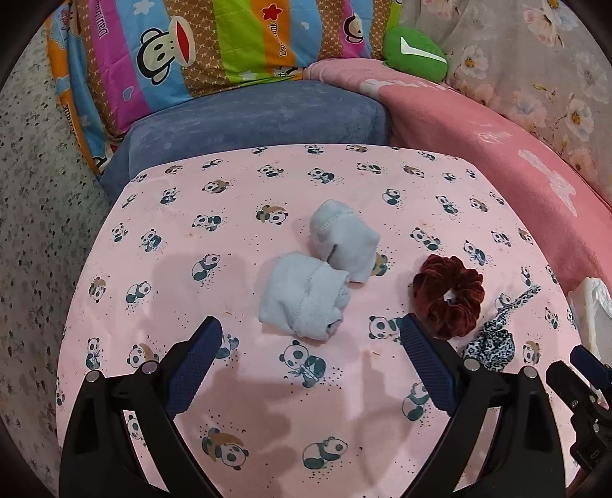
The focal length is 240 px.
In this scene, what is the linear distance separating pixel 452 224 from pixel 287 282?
221 millimetres

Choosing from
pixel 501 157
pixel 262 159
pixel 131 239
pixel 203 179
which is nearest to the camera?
pixel 131 239

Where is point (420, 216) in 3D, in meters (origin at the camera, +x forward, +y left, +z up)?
(0.257, -0.129, 0.041)

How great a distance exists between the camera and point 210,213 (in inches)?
9.91

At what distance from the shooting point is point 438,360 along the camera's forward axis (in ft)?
0.240

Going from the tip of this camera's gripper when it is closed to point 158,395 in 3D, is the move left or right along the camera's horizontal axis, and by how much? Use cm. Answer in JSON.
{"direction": "left", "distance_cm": 5.0}

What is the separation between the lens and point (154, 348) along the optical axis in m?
0.154

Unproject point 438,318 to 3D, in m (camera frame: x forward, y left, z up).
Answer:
(0.156, -0.096, -0.051)

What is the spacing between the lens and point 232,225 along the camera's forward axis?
0.240 metres

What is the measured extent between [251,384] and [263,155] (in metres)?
0.302

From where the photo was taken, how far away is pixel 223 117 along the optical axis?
43.9 cm

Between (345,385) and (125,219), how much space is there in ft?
1.084

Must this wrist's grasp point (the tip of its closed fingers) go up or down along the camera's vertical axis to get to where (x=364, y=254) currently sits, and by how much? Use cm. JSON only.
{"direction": "up", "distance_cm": 3.2}

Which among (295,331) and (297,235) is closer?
(295,331)

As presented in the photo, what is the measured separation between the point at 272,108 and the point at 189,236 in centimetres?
43.6

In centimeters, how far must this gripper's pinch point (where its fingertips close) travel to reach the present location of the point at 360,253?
7.1

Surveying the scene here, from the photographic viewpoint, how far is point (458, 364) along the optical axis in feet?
0.220

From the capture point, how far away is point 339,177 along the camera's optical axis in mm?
293

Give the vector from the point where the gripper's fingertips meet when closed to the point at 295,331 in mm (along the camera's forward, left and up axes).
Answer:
(26, 11, -21)

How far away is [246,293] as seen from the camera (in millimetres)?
191

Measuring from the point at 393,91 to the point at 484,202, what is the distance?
46.0cm

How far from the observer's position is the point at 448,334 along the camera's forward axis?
15.3cm

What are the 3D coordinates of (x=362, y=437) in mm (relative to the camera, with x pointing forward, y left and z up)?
(123, -35, -130)

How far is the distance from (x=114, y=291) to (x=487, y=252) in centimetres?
42.9

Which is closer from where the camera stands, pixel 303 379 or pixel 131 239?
pixel 303 379

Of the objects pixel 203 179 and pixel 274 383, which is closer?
pixel 274 383

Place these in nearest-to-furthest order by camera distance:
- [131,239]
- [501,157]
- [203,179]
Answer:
[131,239]
[203,179]
[501,157]
